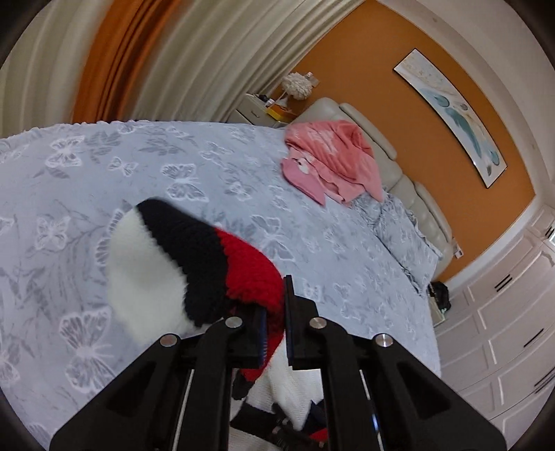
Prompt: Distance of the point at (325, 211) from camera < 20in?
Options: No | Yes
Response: No

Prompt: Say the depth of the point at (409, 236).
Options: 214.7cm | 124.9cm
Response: 124.9cm

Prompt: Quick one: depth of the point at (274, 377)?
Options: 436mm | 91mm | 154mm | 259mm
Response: 259mm

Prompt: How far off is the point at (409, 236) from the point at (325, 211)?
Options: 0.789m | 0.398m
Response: 0.789m

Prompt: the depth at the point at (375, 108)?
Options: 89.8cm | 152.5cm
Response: 152.5cm

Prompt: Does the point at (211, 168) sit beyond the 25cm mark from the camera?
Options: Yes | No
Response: Yes

